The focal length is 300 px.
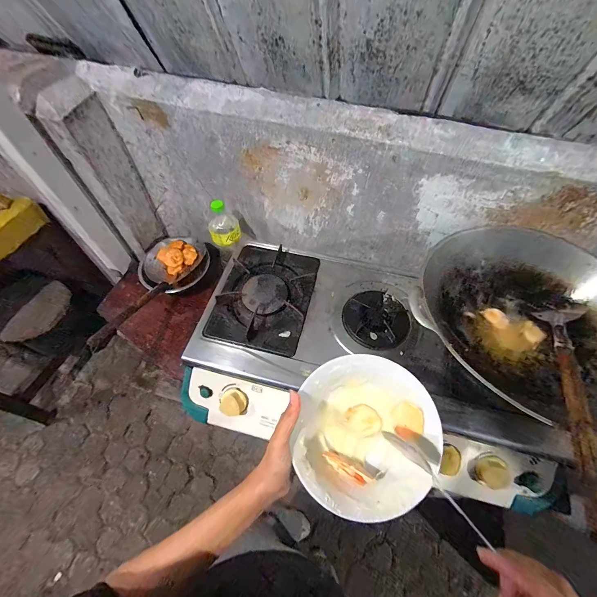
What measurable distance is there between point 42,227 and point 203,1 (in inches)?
39.42

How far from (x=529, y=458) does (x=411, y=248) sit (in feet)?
1.531

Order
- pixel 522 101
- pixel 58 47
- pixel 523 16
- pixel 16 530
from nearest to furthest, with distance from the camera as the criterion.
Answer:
pixel 523 16, pixel 522 101, pixel 58 47, pixel 16 530

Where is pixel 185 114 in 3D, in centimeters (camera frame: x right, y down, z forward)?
(-23.3, -38.1, 61.4)

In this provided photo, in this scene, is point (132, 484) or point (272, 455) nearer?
point (272, 455)

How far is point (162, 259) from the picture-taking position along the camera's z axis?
2.816ft

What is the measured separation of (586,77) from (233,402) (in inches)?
31.44

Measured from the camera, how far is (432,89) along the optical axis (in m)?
0.551

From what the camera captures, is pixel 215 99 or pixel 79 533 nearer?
pixel 215 99

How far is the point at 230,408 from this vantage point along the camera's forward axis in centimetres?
59.4

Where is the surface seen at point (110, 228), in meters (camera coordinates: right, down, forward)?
(-0.542, -0.200, 0.853)

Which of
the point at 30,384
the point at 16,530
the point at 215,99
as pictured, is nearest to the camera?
the point at 215,99

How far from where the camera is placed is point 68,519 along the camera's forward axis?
119.5cm

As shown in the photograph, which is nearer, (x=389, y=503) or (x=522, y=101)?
(x=389, y=503)

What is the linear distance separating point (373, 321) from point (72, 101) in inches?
30.26

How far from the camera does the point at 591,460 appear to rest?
34.5 centimetres

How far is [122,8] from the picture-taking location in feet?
1.846

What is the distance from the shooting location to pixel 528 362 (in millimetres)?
539

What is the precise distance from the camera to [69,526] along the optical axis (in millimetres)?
1185

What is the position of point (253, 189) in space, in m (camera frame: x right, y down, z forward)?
(-0.109, -0.266, 0.724)

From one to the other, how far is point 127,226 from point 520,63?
0.933 m

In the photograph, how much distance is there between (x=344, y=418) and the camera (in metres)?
0.359

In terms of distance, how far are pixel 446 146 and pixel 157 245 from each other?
77.8cm
